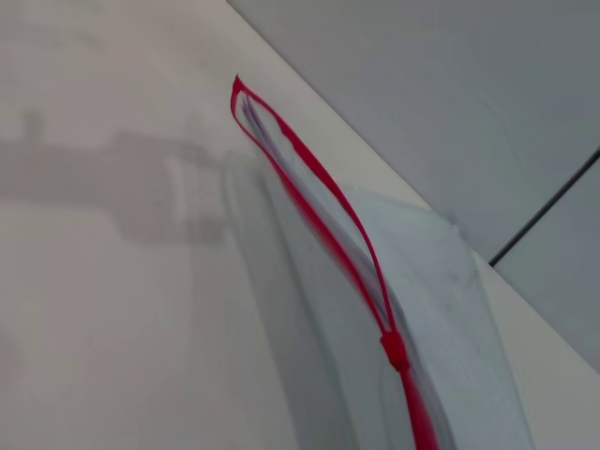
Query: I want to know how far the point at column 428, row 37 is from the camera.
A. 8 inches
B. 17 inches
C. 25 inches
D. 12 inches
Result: B
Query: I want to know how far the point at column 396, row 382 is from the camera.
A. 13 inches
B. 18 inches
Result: A
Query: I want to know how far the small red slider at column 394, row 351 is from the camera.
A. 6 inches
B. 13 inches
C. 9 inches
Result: B
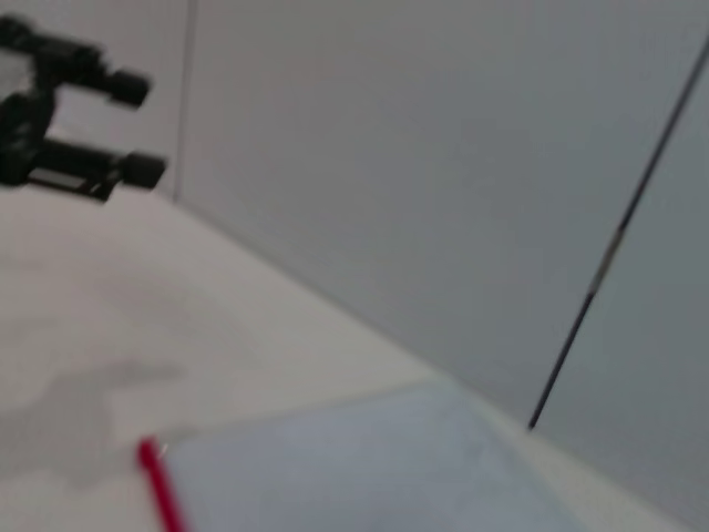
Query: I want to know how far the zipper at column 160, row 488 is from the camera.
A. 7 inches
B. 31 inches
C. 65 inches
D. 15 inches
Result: D
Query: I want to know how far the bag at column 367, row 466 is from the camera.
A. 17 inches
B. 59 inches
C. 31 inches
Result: A
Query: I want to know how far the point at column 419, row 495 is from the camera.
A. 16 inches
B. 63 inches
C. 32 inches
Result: A
